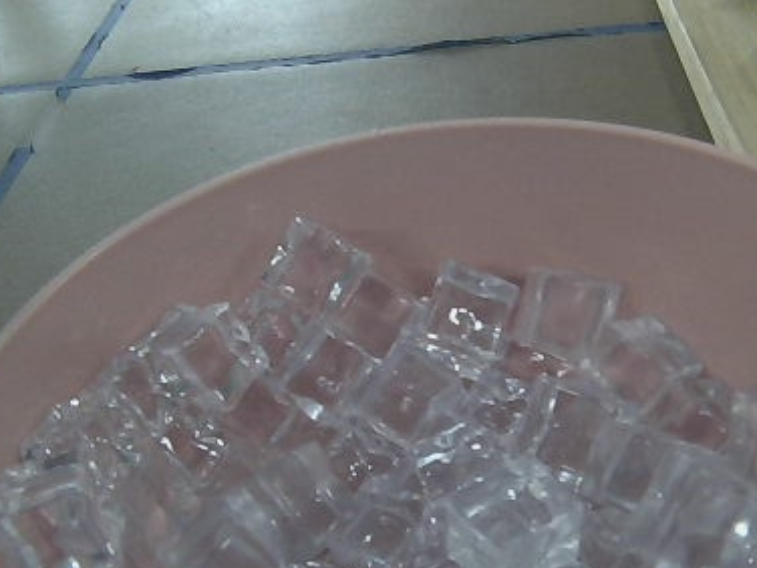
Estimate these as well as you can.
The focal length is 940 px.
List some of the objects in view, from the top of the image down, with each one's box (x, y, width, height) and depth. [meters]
1. clear ice cube: [262, 218, 110, 100], 0.249 m
2. clear ice cube: [423, 260, 96, 117], 0.255 m
3. clear ice cube: [511, 268, 111, 95], 0.247 m
4. clear ice cube: [328, 272, 97, 87], 0.252 m
5. clear ice cube: [149, 304, 119, 103], 0.237 m
6. clear ice cube: [588, 316, 117, 93], 0.236 m
7. clear ice cube: [348, 340, 113, 105], 0.245 m

